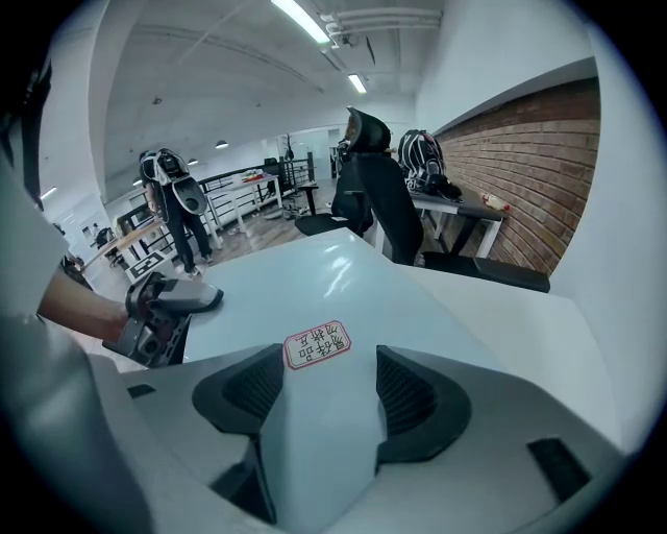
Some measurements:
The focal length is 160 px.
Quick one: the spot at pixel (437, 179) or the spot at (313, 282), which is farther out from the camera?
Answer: From the camera's viewpoint, the farther of the spot at (313, 282) and the spot at pixel (437, 179) is the spot at pixel (437, 179).
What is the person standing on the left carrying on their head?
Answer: Nothing; the pack is on their back.
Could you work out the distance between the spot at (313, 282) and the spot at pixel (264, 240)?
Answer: In the real scene, the spot at (313, 282) and the spot at pixel (264, 240) are separated by 2295 mm, point to point.
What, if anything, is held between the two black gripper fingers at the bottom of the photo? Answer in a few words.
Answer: Nothing; the fingers are open.
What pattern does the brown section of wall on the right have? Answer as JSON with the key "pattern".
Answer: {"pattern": "brick"}
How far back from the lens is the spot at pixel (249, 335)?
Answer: The camera's distance to the spot at pixel (249, 335) comes out to 113 mm.
